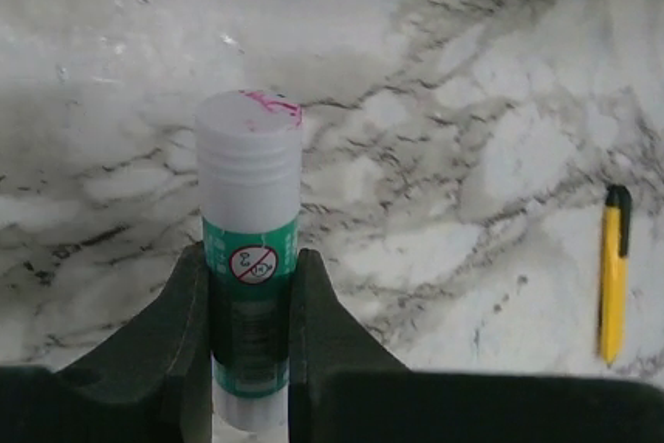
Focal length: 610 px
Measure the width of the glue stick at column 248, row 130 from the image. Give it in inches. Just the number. 0.7
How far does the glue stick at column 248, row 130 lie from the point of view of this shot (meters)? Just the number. 0.108
